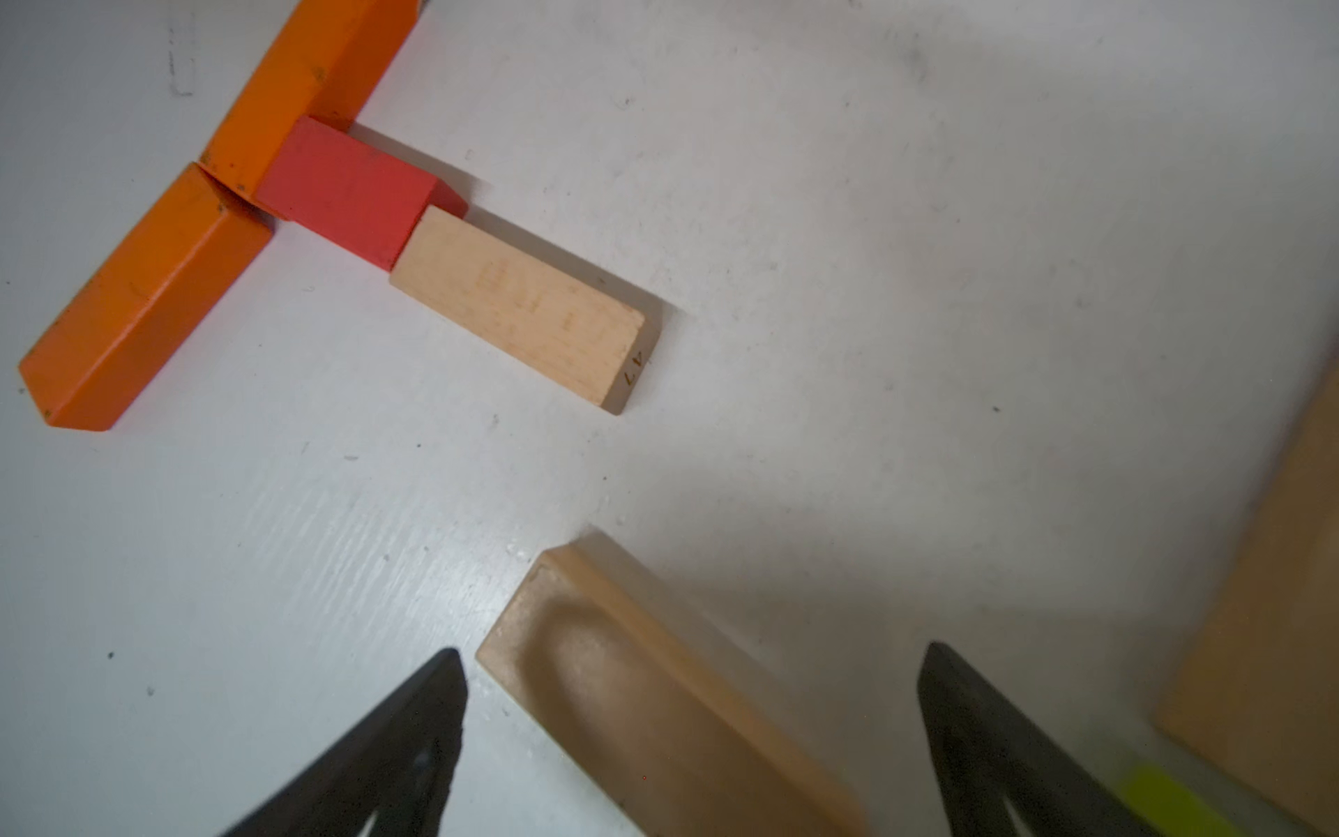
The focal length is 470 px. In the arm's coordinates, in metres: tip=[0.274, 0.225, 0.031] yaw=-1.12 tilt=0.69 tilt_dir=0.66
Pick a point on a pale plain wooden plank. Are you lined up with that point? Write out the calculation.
Pale plain wooden plank: at (639, 696)
Spot straight below the gripper: (689, 663)
Gap right in the picture ≈ -0.012 m
Gap up in the picture ≈ -0.006 m
Picture right, in the arm's axes = (cos(yaw), sin(yaw)) = (cos(-1.12), sin(-1.12)) = (0.436, -0.900)
Picture up, in the arm's axes = (-sin(yaw), cos(yaw)) = (0.900, 0.436)
Move = gap right * picture right + gap up * picture up = -0.012 * (0.436, -0.900) + (-0.006) * (0.900, 0.436) = (-0.011, 0.008) m
Goal = tip + move = (0.274, 0.225) + (-0.011, 0.008) = (0.263, 0.233) m
Length of the move = sqrt((-0.011)^2 + 0.008^2) = 0.014 m
Lined up (within 0.02 m)? 0.014 < 0.02, so yes
